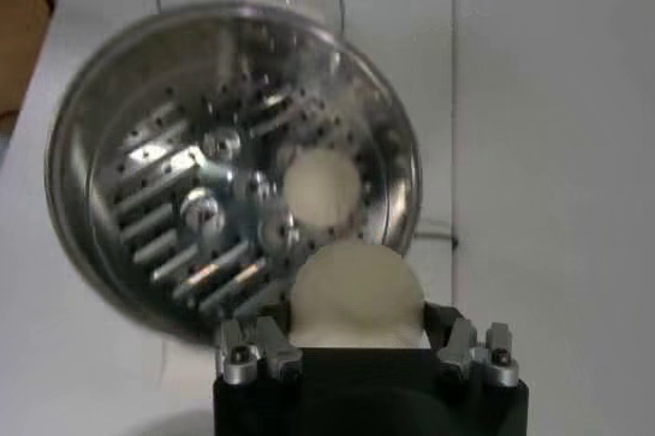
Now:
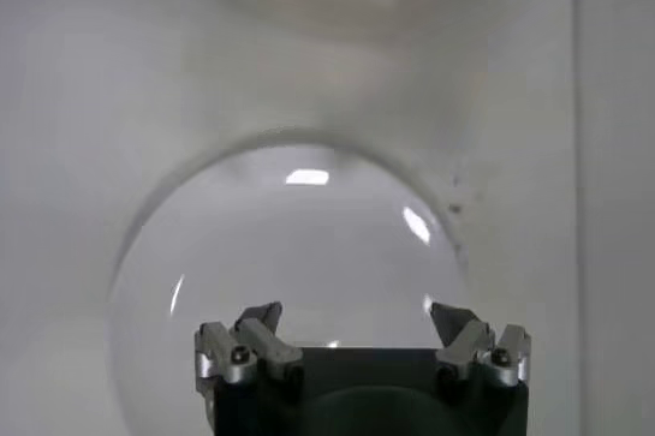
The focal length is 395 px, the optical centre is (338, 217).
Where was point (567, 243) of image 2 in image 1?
out of view
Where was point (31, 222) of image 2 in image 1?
out of view
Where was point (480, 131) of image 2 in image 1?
hidden
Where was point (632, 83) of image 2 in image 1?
hidden
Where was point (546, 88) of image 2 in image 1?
hidden
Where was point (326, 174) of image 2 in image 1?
out of view
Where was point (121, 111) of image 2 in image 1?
[55, 408]
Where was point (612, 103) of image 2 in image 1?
hidden
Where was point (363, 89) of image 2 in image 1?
hidden
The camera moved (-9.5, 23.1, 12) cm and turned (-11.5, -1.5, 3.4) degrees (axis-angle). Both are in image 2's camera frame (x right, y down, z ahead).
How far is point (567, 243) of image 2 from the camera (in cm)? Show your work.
Match in image 1: out of view, so can't triangulate
Depth ≈ 42.9 cm
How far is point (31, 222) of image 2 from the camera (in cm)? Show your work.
Match in image 1: out of view, so can't triangulate
Depth ≈ 32.8 cm
